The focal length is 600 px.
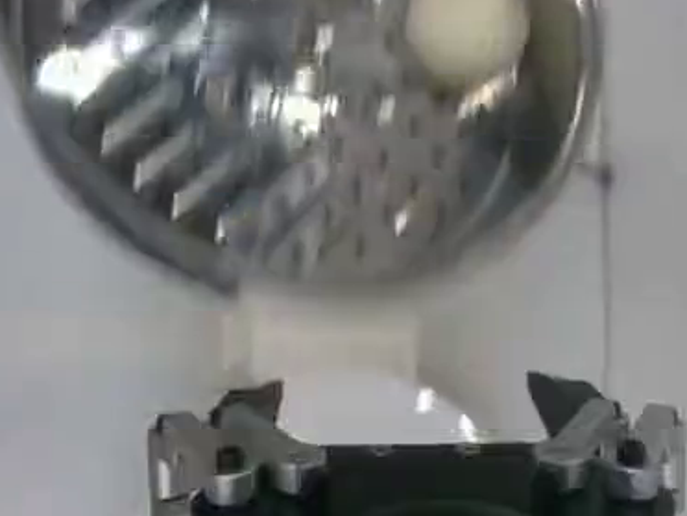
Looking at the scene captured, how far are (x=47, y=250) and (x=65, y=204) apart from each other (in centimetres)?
3.5

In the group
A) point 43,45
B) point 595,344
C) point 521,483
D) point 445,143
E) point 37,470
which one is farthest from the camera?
point 595,344

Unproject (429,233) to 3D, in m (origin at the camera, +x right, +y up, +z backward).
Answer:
(0.050, 0.014, -0.345)

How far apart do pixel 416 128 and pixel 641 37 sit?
39.2 cm

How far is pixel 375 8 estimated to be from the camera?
0.35 meters

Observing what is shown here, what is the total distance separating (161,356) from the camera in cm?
43.6

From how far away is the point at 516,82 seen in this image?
0.35 meters

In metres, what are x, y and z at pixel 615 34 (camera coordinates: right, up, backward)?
(0.279, 0.229, -0.593)

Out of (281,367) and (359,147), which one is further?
(281,367)

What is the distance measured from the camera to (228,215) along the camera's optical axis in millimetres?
310

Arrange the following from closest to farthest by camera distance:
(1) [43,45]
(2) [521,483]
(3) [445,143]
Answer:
(2) [521,483] → (1) [43,45] → (3) [445,143]

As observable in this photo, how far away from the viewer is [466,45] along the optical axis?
341 millimetres

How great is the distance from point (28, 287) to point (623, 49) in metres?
0.58

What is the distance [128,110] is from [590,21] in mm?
247

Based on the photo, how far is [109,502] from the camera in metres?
0.41

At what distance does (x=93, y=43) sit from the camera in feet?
1.00

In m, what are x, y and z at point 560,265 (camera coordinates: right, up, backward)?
(0.198, -0.007, -0.538)

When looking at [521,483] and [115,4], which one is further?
[115,4]

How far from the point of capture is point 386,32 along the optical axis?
35.2cm

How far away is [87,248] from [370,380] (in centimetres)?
22.2

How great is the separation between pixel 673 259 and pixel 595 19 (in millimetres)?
346

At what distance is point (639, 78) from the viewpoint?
59.0cm

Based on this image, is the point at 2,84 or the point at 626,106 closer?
the point at 2,84
